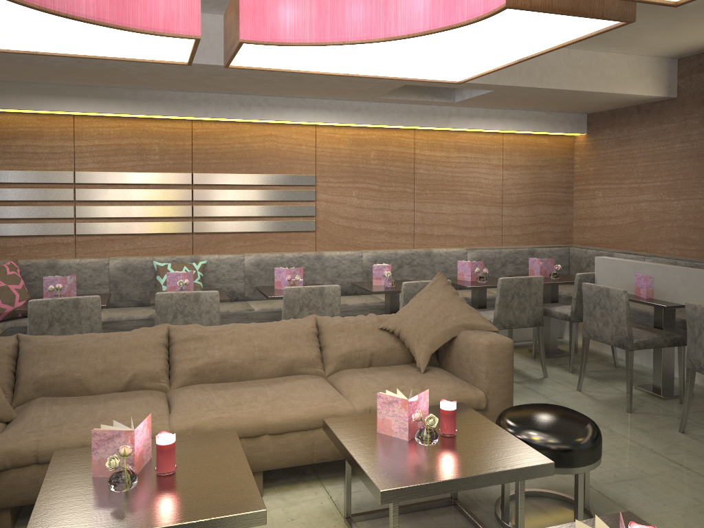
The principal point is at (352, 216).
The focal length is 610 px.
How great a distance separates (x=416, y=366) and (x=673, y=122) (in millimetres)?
3390

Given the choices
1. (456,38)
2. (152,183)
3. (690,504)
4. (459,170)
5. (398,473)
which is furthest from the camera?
(459,170)

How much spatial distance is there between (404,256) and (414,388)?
8.60ft

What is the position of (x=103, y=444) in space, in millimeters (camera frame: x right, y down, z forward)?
(-819, 752, 2003)

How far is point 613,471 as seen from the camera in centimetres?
297

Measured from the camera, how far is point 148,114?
480 cm

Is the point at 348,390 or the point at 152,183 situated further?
the point at 152,183

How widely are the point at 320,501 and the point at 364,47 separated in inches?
76.3

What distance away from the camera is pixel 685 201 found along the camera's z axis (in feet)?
16.5

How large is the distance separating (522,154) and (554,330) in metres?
1.87

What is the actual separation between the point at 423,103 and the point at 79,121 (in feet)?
9.47

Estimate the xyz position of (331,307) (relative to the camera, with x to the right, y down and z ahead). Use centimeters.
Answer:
(-13, 60, 398)

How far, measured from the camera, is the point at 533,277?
442 cm

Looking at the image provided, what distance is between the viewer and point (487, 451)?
7.28 ft

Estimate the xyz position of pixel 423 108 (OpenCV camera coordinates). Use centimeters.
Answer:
(66, -98, 556)

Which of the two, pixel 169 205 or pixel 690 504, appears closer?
pixel 690 504

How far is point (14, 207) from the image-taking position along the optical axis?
15.3 feet

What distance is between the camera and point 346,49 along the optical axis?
233cm

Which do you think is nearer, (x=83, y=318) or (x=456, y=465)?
(x=456, y=465)

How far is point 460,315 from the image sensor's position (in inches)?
129

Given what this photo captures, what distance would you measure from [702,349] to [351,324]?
1.90m

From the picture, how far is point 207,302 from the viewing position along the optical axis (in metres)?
3.71

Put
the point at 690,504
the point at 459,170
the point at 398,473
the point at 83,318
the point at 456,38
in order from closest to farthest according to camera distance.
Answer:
the point at 398,473
the point at 456,38
the point at 690,504
the point at 83,318
the point at 459,170
